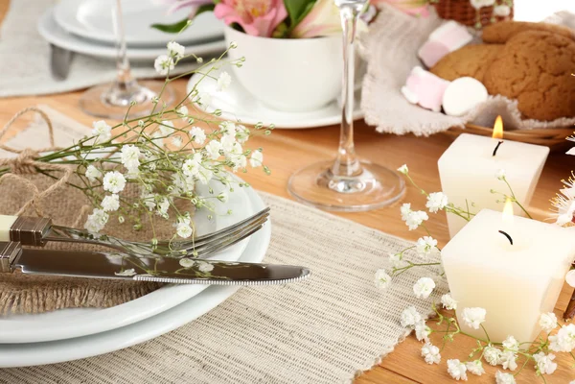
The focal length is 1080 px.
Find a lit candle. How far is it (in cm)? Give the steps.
Pixel: (482, 170)
Endpoints: (442, 188), (548, 150)
Span in pixels = √((548 − 442)² + (188 − 150)²) = 113 px
Physical span ≈ 7.9 cm
Distance from the camera = focal length × physical span ÷ span in pixels = 1080 × 7.9 ÷ 113 = 75.5 cm
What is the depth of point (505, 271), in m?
0.643
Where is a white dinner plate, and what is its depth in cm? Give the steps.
Pixel: (109, 51)
Endpoints: (40, 34), (222, 51)
Span in pixels = √((222 − 40)² + (51 − 34)²) = 183 px
Physical span ≈ 18.2 cm
Distance from the camera = focal length × physical span ÷ span in pixels = 1080 × 18.2 ÷ 183 = 107.4 cm
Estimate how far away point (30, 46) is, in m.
1.165
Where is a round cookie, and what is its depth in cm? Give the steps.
Pixel: (467, 61)
Endpoints: (432, 73), (502, 46)
Span in pixels = √((502 − 432)² + (73 − 46)²) = 75 px
Physical span ≈ 6.2 cm
Distance from the camera = focal length × physical span ÷ span in pixels = 1080 × 6.2 ÷ 75 = 89.3 cm
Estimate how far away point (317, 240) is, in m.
0.769
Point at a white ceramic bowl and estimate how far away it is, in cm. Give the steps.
Pixel: (288, 70)
Endpoints: (229, 55), (340, 81)
Span in pixels = √((340 − 229)² + (81 − 55)²) = 114 px
Physical span ≈ 9.8 cm
Distance from the camera = focal length × physical span ÷ span in pixels = 1080 × 9.8 ÷ 114 = 92.8 cm
